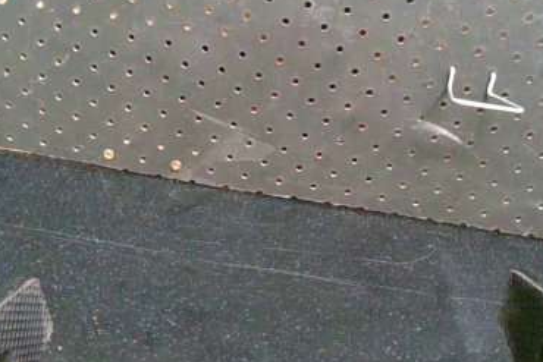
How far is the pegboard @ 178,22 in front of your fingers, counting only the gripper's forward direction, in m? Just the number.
0.247
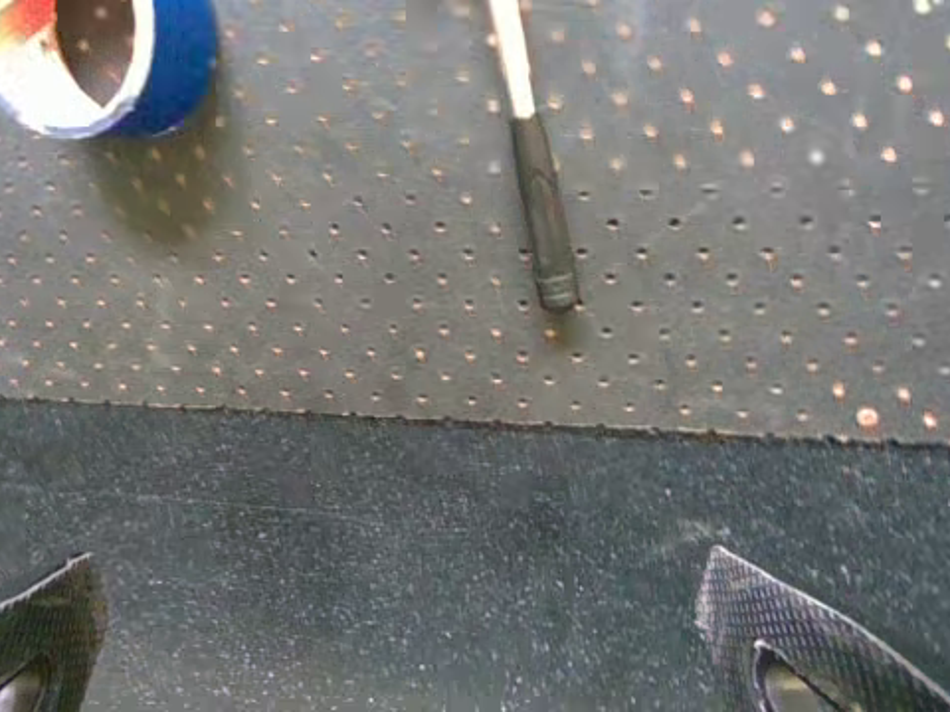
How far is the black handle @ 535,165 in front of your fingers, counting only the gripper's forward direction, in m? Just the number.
0.208
